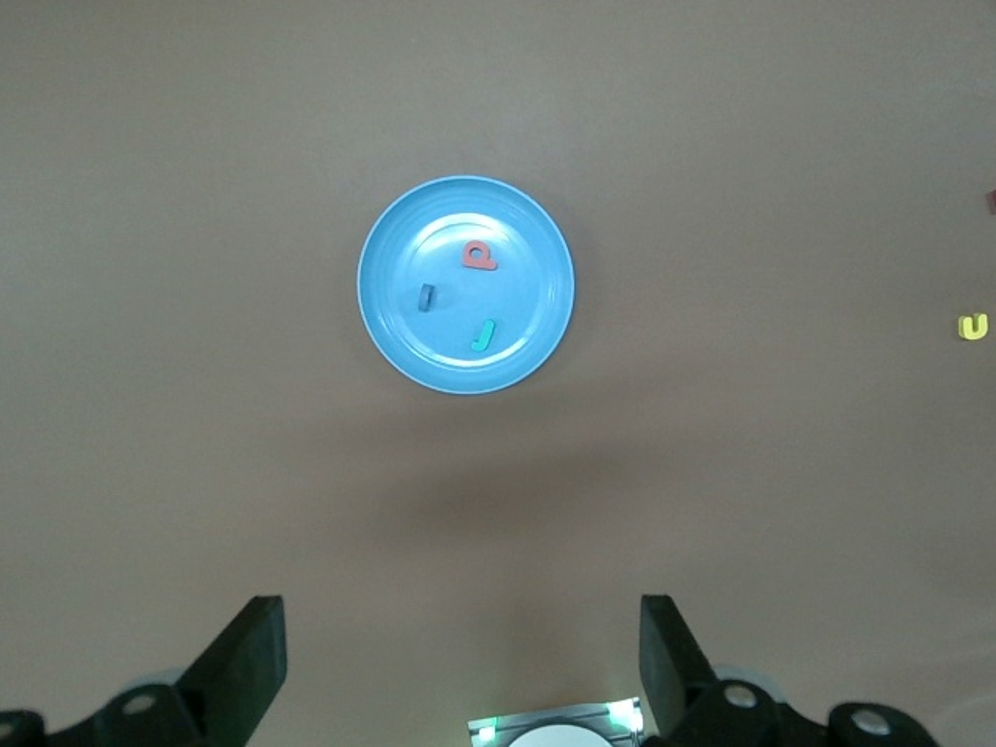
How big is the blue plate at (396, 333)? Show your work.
Physical size ≈ 19.8 cm
Edge pixels: (466, 176), (466, 394)
Size in the image = 394 - 176 = 218 px
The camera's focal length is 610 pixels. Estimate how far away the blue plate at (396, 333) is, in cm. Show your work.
Distance = focal length * physical size / size in the image = 610 * 19.8 / 218 = 55.4 cm
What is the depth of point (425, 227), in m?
0.553
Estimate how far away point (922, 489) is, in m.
0.624
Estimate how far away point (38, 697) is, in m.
0.656
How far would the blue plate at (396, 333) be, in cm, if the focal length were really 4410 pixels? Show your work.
Distance = focal length * physical size / size in the image = 4410 * 19.8 / 218 = 400.5 cm
